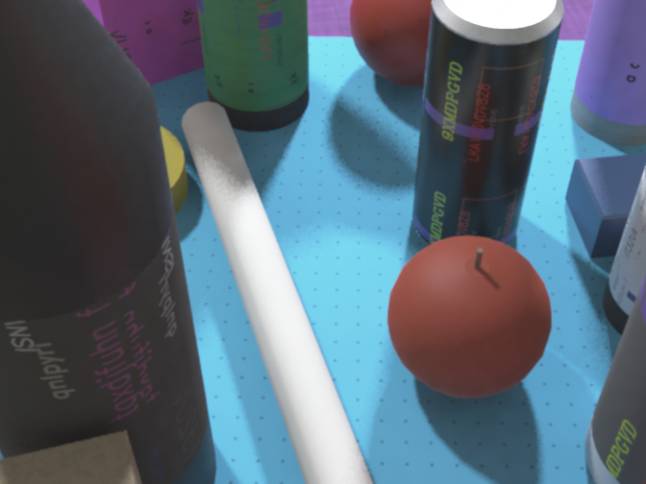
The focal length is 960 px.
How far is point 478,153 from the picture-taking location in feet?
1.361

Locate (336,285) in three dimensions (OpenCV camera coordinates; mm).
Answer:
(7, 21, 459)

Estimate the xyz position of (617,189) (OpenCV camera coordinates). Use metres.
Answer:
(0.141, -0.025, 0.460)

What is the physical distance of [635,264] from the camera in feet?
1.341

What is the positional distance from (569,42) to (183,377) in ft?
1.225

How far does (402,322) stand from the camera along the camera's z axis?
1.275ft

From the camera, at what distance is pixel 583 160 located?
473 mm

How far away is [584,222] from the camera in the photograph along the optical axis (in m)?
0.470

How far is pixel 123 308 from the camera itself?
269 millimetres

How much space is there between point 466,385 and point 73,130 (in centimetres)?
21.2

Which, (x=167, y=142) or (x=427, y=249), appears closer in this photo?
(x=427, y=249)

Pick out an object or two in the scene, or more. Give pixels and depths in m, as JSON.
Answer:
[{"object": "can", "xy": [482, 114], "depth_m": 0.399}]

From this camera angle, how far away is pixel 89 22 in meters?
0.237

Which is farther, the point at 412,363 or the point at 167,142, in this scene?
the point at 167,142

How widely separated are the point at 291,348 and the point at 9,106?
0.679ft

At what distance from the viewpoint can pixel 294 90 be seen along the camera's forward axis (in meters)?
0.524

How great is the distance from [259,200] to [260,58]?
0.260 ft
